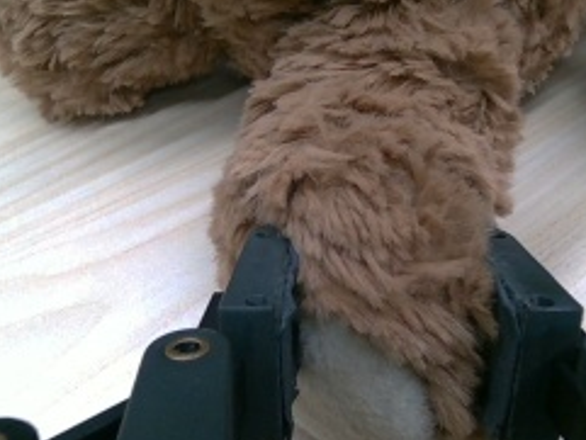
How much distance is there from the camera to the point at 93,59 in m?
0.172

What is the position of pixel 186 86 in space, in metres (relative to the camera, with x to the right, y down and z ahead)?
(-0.039, -0.050, 0.203)

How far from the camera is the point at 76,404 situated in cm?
12.3

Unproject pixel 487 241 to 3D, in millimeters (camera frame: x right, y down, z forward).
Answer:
(32, 4, 85)

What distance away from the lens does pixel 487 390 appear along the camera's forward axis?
7.9 cm

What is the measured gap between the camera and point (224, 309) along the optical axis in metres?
0.073

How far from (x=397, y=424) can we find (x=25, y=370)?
0.317 ft

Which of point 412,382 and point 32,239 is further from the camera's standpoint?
point 32,239

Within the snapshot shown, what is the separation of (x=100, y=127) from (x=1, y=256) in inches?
2.26

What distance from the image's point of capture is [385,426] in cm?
7.8

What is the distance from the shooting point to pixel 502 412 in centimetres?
7.5

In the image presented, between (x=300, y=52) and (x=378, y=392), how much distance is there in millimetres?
77

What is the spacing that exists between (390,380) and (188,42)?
13.5 centimetres

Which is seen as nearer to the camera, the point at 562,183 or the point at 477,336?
the point at 477,336

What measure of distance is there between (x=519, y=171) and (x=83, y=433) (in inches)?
5.43

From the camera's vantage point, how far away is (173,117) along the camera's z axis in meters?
0.190

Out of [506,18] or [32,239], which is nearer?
[506,18]

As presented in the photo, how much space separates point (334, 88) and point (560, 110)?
0.110 m

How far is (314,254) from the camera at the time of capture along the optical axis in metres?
0.084

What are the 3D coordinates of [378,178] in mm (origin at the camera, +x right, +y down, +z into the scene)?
(14, -7, 88)

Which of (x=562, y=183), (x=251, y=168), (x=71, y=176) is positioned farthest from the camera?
(x=71, y=176)

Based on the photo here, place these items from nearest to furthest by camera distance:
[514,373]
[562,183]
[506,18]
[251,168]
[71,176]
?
[514,373]
[251,168]
[506,18]
[562,183]
[71,176]

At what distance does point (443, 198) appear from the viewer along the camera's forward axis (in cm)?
8.5
